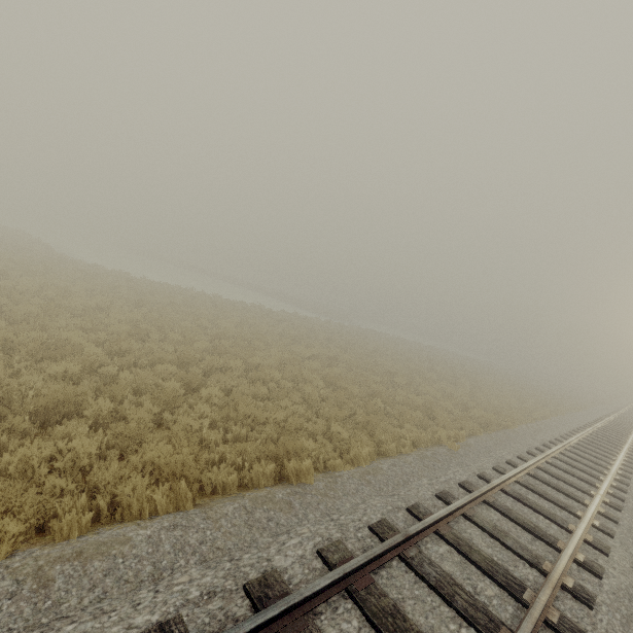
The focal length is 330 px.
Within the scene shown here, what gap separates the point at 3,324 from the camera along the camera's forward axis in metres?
8.83

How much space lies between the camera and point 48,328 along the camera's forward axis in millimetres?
10364

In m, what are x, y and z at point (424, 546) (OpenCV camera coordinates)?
(1.62, 3.45, 4.92)

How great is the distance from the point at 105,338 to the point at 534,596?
1197 centimetres

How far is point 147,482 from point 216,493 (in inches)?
47.1

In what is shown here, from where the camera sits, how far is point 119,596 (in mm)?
3181

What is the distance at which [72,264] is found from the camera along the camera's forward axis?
23.5 metres

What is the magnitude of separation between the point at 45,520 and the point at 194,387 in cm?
464

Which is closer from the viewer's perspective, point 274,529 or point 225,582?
point 225,582

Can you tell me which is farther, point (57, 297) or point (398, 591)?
point (57, 297)

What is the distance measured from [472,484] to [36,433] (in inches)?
344

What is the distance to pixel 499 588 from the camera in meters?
4.53

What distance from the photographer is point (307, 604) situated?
3.40 m

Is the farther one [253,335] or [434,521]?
[253,335]

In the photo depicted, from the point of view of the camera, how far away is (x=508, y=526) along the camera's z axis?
6.13m

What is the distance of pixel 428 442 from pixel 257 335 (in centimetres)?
1022

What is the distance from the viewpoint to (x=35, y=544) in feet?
12.2

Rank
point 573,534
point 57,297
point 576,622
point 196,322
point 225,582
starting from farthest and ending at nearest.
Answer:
point 196,322, point 57,297, point 573,534, point 576,622, point 225,582

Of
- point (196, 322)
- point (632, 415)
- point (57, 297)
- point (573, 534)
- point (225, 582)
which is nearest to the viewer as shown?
point (225, 582)

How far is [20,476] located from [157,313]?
1314 cm

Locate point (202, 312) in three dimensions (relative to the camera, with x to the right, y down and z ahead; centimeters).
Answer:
(-666, -21, 1933)

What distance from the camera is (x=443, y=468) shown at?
8.11 m
